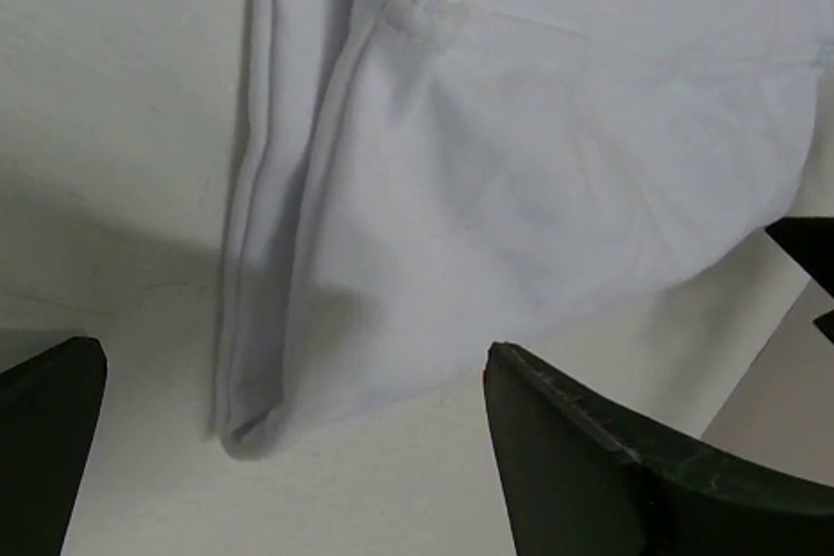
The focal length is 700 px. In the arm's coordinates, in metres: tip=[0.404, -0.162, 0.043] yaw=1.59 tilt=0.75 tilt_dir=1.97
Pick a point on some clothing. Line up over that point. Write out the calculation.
Clothing: pixel (543, 108)
Spot straight below the gripper: (210, 290)
Gap right in the image ~ 0.100 m
Gap up in the image ~ 0.025 m
Image right, in the arm's axes = (cos(yaw), sin(yaw)) = (cos(1.59), sin(1.59)) = (-0.019, 1.000)
Image up, in the arm's axes = (-sin(yaw), cos(yaw)) = (-1.000, -0.019)
Move = gap right * image right + gap up * image up = 0.100 * (-0.019, 1.000) + 0.025 * (-1.000, -0.019) = (-0.027, 0.100) m
Goal = tip + move = (0.404, -0.162) + (-0.027, 0.100) = (0.377, -0.062) m
Distance to move = sqrt((-0.027)**2 + 0.100**2) = 0.104 m
Lined up before moving (within 0.02 m)? 0.104 >= 0.02, so no
